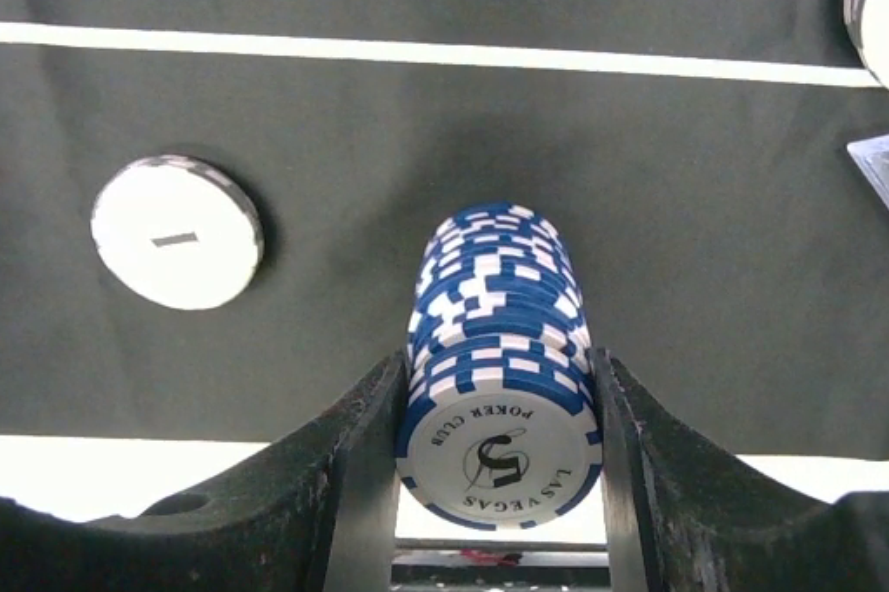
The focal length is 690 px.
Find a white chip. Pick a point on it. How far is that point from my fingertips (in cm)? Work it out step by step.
Where the fingertips would meet: pixel (503, 374), depth ≈ 14.9 cm
White chip: pixel (173, 227), depth ≈ 17.0 cm
Ahead = object depth − fingertip depth = 17.0 − 14.9 = 2.1 cm
Right of the fingertips ≈ -8.4 cm
Down from the fingertips ≈ -3.4 cm
Distance = √(ahead² + right² + down²) = √(2.1² + (-8.4)² + (-3.4)²) = 9.3 cm
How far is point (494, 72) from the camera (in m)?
0.164
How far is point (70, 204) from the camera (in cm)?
17.6
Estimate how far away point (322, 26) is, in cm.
15.8
